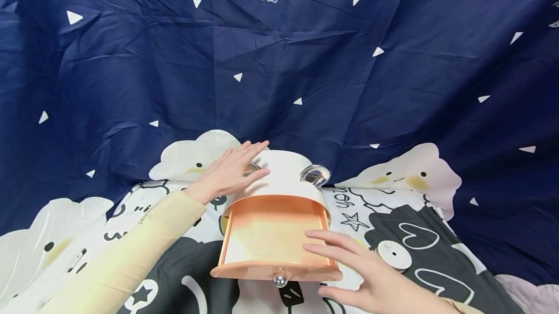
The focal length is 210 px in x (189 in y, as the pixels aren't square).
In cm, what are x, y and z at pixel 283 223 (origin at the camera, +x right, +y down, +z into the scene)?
(1.9, 15.1, 42.1)

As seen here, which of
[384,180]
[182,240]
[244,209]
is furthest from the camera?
[384,180]

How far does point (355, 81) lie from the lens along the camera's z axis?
53.0 cm

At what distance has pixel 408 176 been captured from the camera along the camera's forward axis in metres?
0.749

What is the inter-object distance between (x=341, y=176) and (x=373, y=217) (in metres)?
0.172

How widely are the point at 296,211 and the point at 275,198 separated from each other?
2.08 inches

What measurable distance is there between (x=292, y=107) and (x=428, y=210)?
0.588 meters

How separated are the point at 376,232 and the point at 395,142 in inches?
11.74

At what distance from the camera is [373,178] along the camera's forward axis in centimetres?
73.6

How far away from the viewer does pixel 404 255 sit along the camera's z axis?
53.3cm

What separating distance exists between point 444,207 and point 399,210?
124 mm

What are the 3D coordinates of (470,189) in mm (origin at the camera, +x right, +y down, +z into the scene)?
(546, 101, 582)

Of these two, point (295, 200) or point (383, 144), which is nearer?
point (295, 200)

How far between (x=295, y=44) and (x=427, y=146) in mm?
539

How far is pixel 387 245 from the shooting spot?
0.555 m

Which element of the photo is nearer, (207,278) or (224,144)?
(207,278)

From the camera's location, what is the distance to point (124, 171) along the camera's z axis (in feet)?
2.146

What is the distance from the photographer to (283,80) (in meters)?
0.515

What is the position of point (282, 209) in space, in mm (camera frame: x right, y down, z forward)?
(16, 125, 444)

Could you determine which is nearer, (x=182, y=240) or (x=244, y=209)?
(x=244, y=209)

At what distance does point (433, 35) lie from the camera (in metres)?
0.444

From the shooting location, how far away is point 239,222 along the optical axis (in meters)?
0.414

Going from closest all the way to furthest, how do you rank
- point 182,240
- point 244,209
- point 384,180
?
point 244,209, point 182,240, point 384,180
